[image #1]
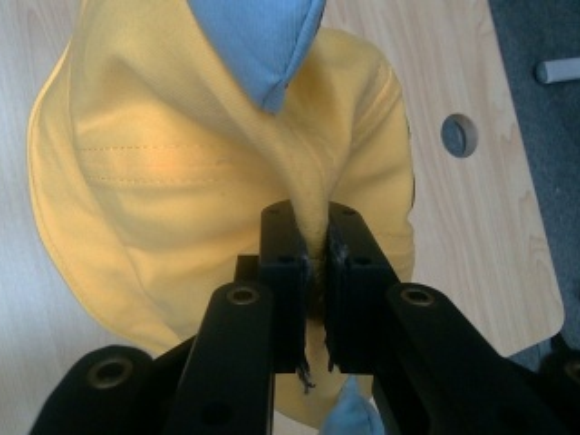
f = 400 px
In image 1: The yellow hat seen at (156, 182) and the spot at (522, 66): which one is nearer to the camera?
the yellow hat seen at (156, 182)
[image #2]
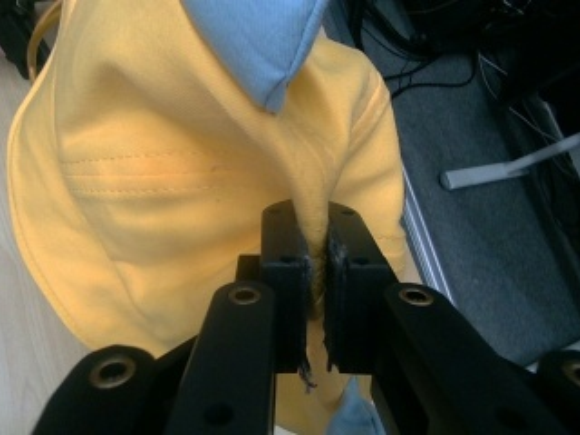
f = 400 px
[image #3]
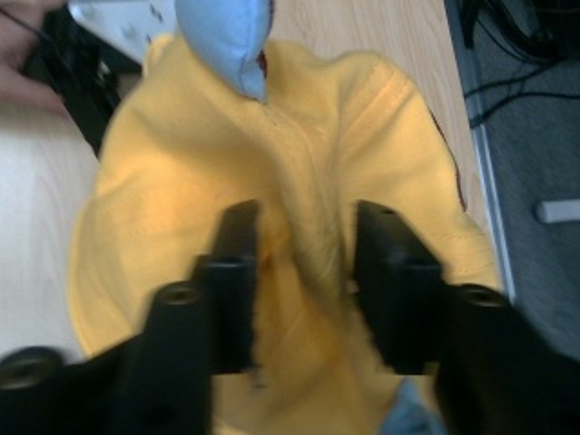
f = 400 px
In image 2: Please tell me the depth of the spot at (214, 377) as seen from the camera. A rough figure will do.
55 mm
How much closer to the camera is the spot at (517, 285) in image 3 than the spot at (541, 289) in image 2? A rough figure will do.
307 mm
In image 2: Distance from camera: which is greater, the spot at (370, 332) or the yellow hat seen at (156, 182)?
the yellow hat seen at (156, 182)
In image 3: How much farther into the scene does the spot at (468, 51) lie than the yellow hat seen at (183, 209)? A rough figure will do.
1217 mm
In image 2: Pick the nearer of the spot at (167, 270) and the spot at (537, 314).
the spot at (167, 270)
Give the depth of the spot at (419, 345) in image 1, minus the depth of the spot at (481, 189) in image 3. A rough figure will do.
-427 mm
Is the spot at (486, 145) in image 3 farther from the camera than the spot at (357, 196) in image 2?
yes
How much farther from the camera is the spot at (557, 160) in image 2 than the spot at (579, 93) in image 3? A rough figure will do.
226 mm
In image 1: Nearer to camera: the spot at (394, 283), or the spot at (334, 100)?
the spot at (394, 283)
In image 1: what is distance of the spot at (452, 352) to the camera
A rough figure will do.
60 mm
